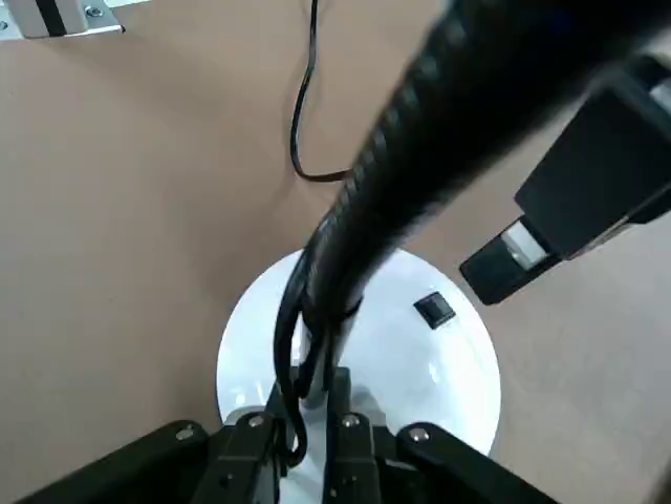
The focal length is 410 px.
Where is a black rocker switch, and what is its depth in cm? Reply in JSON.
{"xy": [432, 307], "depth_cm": 22.4}
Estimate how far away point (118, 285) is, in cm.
20.6
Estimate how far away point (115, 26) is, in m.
0.295
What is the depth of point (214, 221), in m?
0.236
